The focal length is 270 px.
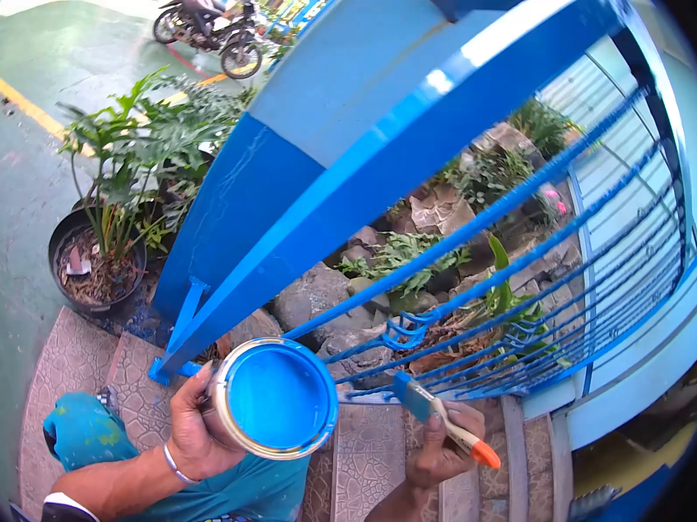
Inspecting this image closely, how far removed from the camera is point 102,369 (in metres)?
0.578

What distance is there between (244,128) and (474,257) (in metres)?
1.360

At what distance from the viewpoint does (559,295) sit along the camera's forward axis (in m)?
1.082

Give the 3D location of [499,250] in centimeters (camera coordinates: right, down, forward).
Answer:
(47.0, -2.8, 73.8)

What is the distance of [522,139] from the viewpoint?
4.721 feet

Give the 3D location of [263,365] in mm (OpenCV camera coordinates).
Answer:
(-77, 98, 227)

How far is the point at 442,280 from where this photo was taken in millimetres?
1753

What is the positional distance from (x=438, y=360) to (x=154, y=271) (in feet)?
3.851

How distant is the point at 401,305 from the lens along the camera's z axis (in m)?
1.463

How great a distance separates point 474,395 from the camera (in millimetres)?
756

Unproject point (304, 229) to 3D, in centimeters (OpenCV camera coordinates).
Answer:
(-3.1, -2.2, 18.5)

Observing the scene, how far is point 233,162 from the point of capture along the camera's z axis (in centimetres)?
43.5

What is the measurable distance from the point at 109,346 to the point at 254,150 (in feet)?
2.878

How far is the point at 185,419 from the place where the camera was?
199 mm

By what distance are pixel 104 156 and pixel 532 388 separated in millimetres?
1695

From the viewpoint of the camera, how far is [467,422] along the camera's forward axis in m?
0.233
